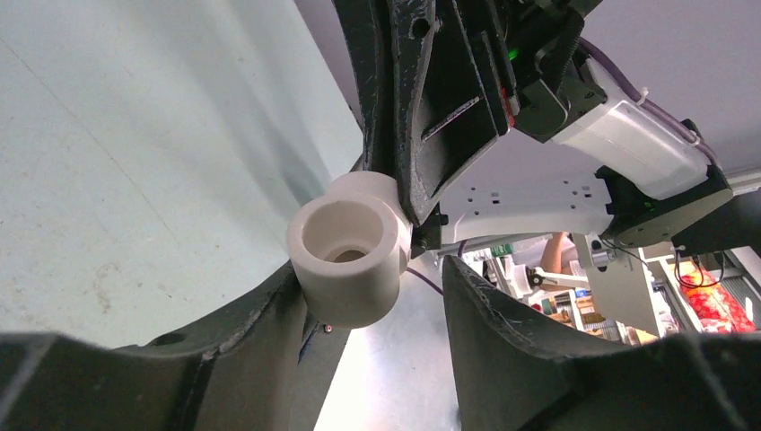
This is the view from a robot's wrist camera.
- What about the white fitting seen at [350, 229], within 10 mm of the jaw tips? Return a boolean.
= False
